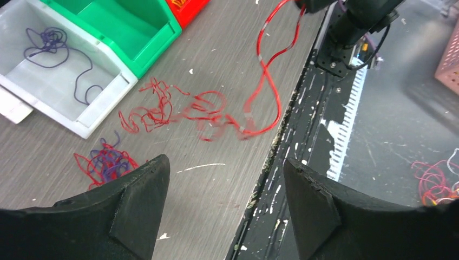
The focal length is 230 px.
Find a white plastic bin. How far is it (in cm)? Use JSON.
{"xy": [42, 85], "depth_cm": 36.6}
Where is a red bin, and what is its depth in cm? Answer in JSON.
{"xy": [182, 11], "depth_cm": 40.3}
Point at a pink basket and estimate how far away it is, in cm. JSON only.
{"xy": [446, 74], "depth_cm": 52.2}
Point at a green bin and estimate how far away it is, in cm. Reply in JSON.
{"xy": [134, 25], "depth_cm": 42.7}
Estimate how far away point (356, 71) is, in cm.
50.5
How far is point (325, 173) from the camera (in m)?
0.425
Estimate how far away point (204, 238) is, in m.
0.359
